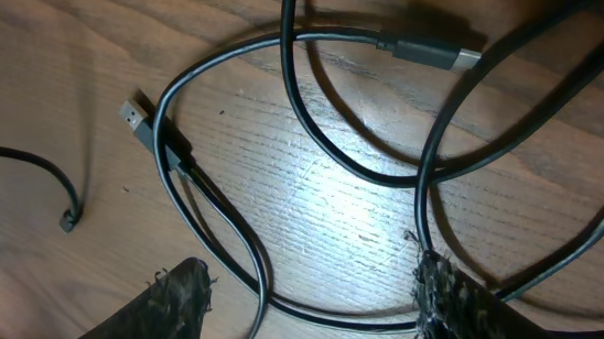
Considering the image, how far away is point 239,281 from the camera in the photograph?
0.684 ft

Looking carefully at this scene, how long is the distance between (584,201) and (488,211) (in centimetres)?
3.1

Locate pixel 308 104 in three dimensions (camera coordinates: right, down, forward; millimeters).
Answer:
(2, -27, 147)

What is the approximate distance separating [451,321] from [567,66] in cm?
9.3

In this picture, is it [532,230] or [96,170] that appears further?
[96,170]

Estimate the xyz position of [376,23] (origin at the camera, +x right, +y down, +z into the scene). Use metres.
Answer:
(0.026, -0.052, 0.125)

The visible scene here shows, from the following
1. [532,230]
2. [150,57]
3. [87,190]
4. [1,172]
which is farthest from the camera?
[1,172]

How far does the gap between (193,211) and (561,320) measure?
0.182 metres

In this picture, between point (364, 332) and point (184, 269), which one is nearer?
point (184, 269)

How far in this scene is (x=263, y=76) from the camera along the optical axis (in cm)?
14.9

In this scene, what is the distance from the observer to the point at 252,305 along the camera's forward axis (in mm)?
218

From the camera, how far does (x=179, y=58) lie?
159mm

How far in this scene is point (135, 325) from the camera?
0.065 meters

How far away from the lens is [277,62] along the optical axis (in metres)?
0.144

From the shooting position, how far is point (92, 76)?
18.2 centimetres

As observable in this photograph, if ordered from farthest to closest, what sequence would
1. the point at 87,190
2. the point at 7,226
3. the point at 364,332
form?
the point at 7,226
the point at 87,190
the point at 364,332

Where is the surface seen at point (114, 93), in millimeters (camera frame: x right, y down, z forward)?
(-97, -39, 182)

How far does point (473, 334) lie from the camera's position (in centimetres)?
6.2

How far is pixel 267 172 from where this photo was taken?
17.0cm

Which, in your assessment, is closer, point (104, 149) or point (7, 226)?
point (104, 149)

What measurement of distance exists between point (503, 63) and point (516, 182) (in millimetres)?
45

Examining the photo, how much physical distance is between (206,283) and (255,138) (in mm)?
80

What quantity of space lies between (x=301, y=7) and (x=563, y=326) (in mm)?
170
